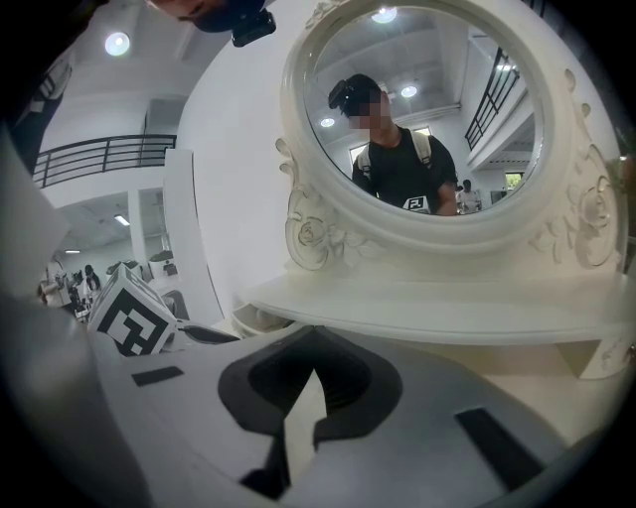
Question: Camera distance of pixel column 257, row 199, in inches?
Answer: Pixel column 257, row 199 sits about 16.2 inches away.

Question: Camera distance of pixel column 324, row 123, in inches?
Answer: Pixel column 324, row 123 sits about 9.4 inches away.

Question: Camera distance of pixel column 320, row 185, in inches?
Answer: Pixel column 320, row 185 sits about 10.1 inches away.

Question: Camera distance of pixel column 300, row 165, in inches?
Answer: Pixel column 300, row 165 sits about 10.9 inches away.

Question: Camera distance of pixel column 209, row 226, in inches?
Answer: Pixel column 209, row 226 sits about 33.5 inches away.

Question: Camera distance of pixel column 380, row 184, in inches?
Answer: Pixel column 380, row 184 sits about 8.6 inches away.

